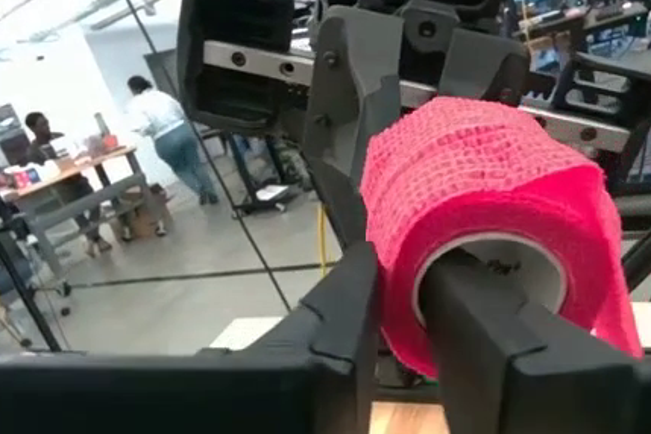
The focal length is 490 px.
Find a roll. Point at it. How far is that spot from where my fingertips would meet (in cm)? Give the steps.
Where the fingertips would meet: at (403, 265), depth ≈ 11.0 cm
Roll: at (477, 187), depth ≈ 8.6 cm
Forward = object depth - fingertip depth = 8.6 - 11.0 = -2.4 cm
Right of the fingertips ≈ 1.1 cm
Down from the fingertips ≈ -1.8 cm
Total distance = √(forward² + right² + down²) = √((-2.4)² + 1.1² + (-1.8)²) = 3.2 cm
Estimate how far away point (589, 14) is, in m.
3.033
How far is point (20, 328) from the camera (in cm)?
308.2
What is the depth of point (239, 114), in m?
0.212
